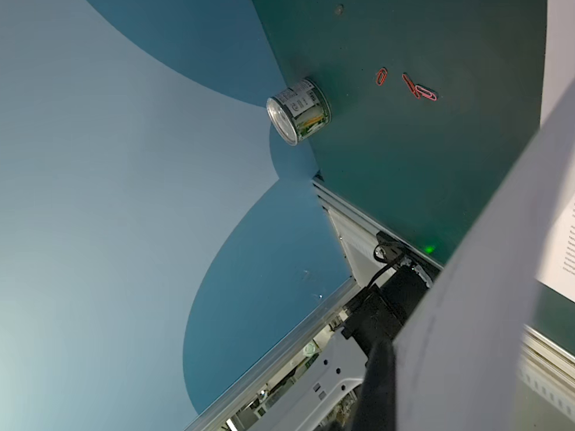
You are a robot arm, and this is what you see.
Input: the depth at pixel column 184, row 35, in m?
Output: 0.625 meters
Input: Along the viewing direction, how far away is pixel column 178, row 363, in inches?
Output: 34.4 inches
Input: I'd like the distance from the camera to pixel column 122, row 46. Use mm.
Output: 603 millimeters
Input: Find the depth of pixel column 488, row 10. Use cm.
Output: 24.0 centimeters
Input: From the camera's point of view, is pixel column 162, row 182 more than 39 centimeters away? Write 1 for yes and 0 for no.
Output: 1
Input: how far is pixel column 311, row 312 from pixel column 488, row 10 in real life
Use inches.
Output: 32.7 inches
